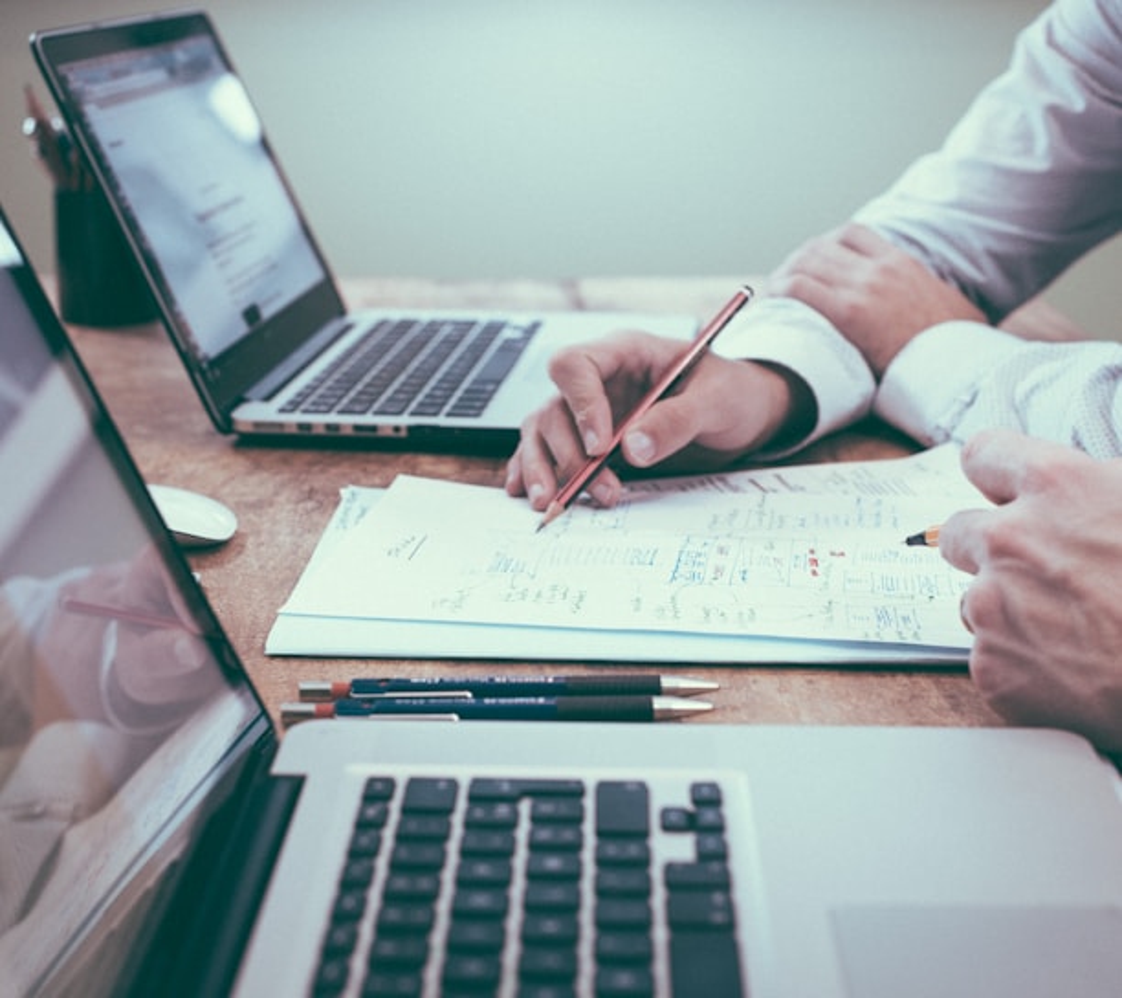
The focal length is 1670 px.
Of the orange pencil at (x=648, y=402) and the black pen at (x=505, y=709), the lower depth value goes to the black pen.
A ruler laid along the black pen at (x=505, y=709) would read about 5.9 inches.
As far as I can tell, the laptop keyboard at (x=534, y=890) is 19.6 inches from the camera.
